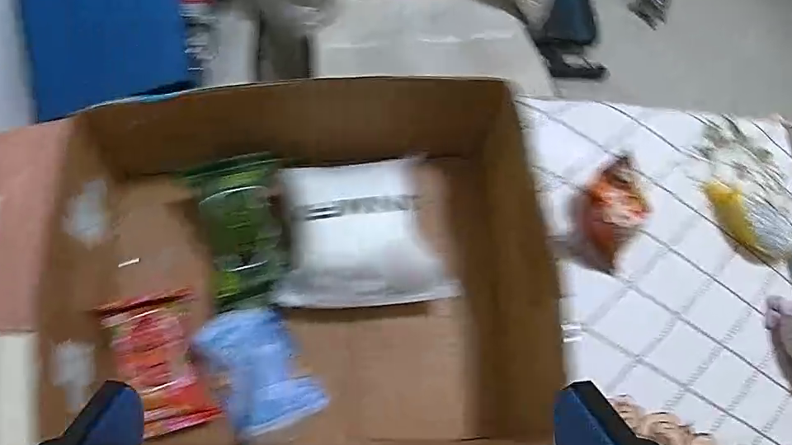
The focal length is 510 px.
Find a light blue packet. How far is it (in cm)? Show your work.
Location: (259, 379)
Edges: (228, 311), (287, 427)
Apparent size = sqrt((287 - 228)^2 + (427 - 311)^2) = 130 px
True size: about 9.3 cm
Depth = focal length * true size / apparent size = 510 * 9.3 / 130 = 36.5 cm
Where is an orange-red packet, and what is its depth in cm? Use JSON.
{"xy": [610, 205], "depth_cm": 37.7}
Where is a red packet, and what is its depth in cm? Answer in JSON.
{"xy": [152, 362], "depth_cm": 34.5}
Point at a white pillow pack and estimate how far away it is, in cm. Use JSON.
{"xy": [360, 239], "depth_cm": 35.3}
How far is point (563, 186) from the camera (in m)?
0.434
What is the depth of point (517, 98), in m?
0.332
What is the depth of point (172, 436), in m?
0.356
